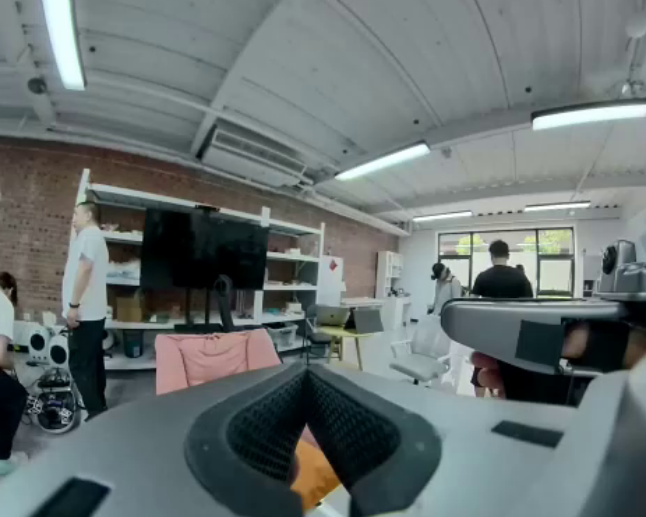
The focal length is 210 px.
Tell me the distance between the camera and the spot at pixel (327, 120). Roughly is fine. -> Roughly 2.1 meters from the viewpoint.
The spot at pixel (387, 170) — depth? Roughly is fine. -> Roughly 3.2 meters.
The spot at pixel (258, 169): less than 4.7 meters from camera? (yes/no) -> yes
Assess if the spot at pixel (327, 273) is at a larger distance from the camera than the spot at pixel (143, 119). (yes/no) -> yes
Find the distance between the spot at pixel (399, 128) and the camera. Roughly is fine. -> That's 2.1 meters.
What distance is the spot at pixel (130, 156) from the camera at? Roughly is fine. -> It's about 1.9 meters away.
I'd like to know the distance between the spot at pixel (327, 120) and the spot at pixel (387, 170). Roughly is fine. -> Somewhere around 1.4 meters.
